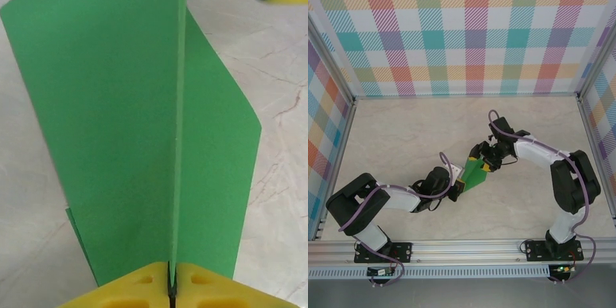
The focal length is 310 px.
Measure how far the thin bright green creased paper @ [118, 129] is from the gripper's fingertips. -> About 2.7 inches
